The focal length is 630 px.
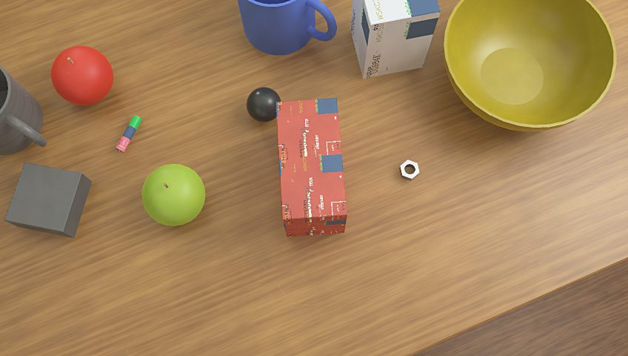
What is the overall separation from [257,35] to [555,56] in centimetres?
34.7

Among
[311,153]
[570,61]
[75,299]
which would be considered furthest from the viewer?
[570,61]

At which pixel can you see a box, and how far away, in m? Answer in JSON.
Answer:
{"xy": [311, 167], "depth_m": 0.621}

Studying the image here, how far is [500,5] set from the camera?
72.7cm

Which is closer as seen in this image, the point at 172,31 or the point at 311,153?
the point at 311,153

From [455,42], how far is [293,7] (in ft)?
0.631

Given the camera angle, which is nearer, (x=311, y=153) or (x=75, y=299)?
(x=311, y=153)

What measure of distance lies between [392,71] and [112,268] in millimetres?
385

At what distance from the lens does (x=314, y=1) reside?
66.6 centimetres

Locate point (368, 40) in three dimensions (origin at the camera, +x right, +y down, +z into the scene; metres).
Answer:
(0.057, -0.143, 0.653)

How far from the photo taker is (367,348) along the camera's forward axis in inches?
25.57

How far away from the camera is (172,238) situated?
686 mm

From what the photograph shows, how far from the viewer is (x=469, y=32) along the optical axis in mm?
730

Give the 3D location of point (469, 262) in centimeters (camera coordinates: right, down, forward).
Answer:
(16.7, 9.1, 67.4)

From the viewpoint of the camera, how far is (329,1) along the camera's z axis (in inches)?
30.33

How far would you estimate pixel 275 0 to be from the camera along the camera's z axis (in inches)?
30.21

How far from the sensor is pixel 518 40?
744mm

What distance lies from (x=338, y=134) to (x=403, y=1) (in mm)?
148
